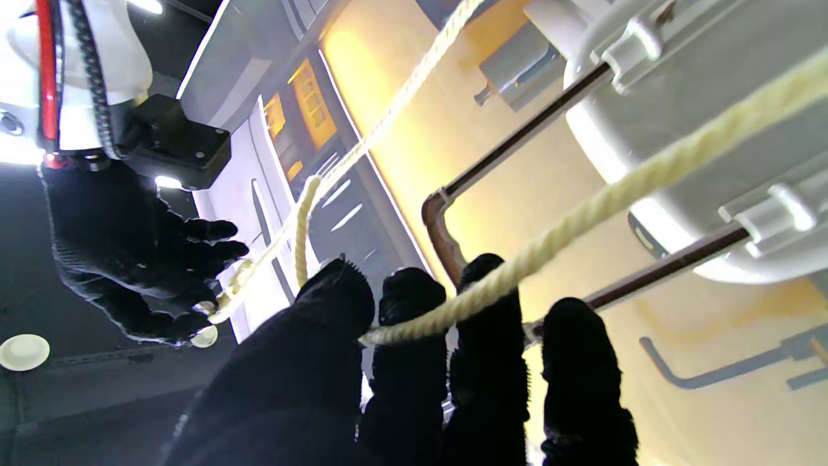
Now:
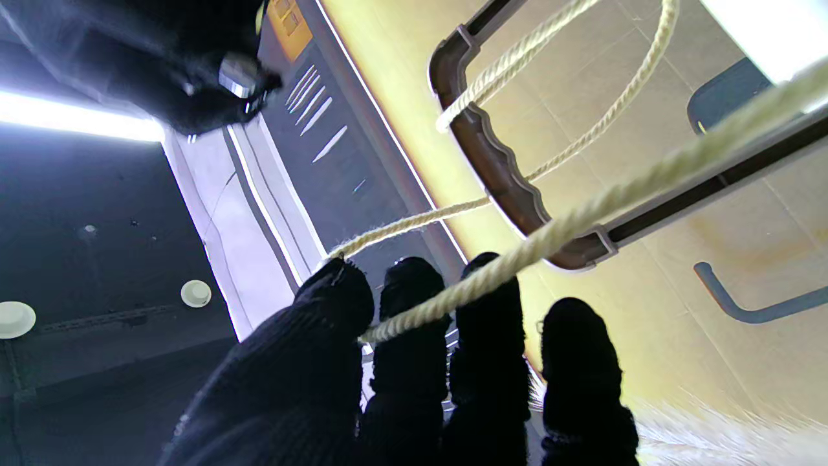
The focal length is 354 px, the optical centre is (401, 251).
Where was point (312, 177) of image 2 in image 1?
[330, 243]
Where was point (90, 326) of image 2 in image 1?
[98, 362]
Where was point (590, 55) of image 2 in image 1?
[554, 169]
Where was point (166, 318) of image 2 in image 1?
[172, 356]
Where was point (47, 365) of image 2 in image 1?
[53, 400]
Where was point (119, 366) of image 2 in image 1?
[122, 404]
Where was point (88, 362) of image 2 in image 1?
[92, 398]
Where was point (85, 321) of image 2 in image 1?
[94, 357]
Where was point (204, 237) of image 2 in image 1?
[227, 286]
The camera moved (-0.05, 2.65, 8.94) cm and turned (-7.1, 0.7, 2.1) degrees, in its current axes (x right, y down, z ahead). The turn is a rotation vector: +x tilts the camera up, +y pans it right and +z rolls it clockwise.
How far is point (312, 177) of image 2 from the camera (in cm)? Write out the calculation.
Match in image 1: (330, 243)
Lens distortion: small
Corrected for the turn = (330, 243) rotated by (7.1, -0.7, -2.1) degrees = (324, 201)
Disparity in y = 201 - 177 = 24 px
Pixels from centre = 201 - 251 = -50 px
Depth = (focal length * move down - pixels from centre * move ahead) / disparity = (354 * 2.65 - (-50) * 8.94) / 24 = (938.1 - (-447)) / 24 = 1385.1 / 24 = 57.7 cm
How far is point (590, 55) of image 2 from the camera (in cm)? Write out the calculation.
Match in image 1: (554, 169)
Lens distortion: small
Corrected for the turn = (554, 169) rotated by (7.1, -0.7, -2.1) degrees = (551, 116)
Disparity in y = 116 - 55 = 61 px
Pixels from centre = 116 - 251 = -135 px
Depth = (focal length * move down - pixels from centre * move ahead) / disparity = (354 * 2.65 - (-135) * 8.94) / 61 = (938.1 - (-1206.9)) / 61 = 2145 / 61 = 35.2 cm
